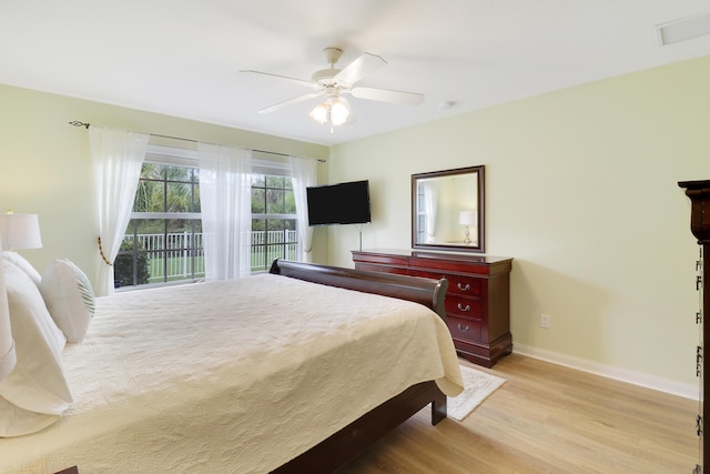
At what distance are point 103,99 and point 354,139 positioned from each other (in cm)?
277

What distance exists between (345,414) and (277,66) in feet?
7.59

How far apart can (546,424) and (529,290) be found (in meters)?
1.35

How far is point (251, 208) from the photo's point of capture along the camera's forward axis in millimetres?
4270

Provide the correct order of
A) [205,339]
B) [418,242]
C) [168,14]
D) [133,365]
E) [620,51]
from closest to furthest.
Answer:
[133,365], [205,339], [168,14], [620,51], [418,242]

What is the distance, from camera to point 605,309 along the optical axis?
9.21 feet

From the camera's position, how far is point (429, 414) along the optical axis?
2.24m

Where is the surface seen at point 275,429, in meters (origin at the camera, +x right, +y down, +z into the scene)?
(-0.29, 0.69, 1.25)

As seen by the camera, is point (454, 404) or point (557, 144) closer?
point (454, 404)

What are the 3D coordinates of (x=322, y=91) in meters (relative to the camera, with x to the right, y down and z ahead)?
(-0.22, -0.97, 2.33)

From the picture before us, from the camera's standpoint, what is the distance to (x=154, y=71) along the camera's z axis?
8.52 feet

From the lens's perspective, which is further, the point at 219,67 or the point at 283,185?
the point at 283,185

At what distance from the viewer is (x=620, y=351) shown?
107 inches

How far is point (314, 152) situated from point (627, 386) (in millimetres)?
4210

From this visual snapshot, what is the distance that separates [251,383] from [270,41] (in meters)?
1.99

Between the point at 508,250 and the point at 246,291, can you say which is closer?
the point at 246,291

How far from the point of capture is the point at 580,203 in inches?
114

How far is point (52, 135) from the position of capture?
2967 mm

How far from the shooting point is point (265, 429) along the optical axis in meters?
1.22

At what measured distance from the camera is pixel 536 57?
94.2 inches

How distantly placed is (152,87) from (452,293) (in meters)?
3.15

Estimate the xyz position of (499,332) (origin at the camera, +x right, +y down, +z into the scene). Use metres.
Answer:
(1.32, 0.87, 3.16)

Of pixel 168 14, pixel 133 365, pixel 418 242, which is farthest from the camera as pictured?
pixel 418 242
